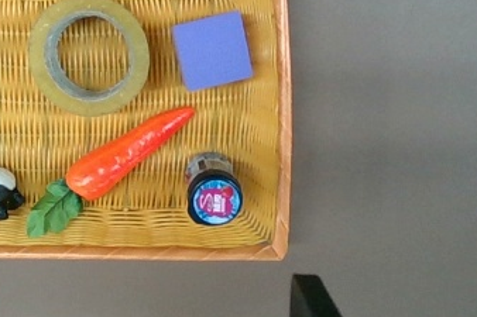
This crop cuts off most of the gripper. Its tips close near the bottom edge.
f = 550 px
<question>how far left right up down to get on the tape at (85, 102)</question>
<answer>Roughly 0.063 m to the left and 0.030 m up.</answer>
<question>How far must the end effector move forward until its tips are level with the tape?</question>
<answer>0.346 m ahead.</answer>
